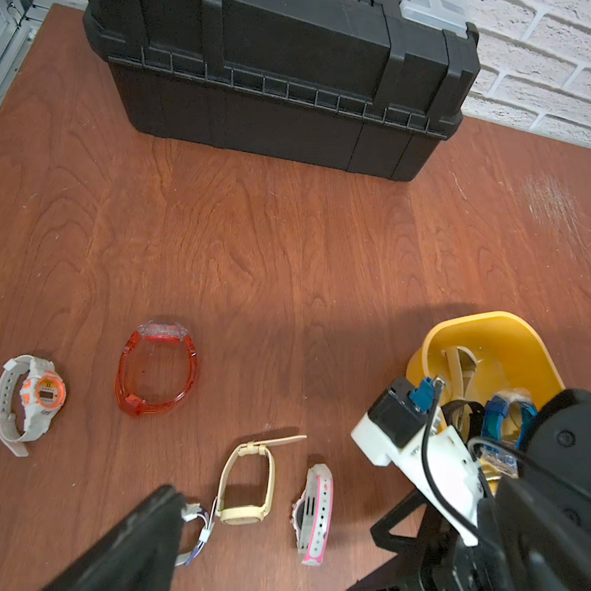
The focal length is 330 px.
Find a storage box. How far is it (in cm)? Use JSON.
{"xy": [329, 82], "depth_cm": 36.7}
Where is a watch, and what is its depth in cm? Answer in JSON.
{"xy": [43, 386], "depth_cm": 26.5}
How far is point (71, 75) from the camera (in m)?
0.416
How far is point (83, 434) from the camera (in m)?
0.277
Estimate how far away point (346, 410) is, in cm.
34.6
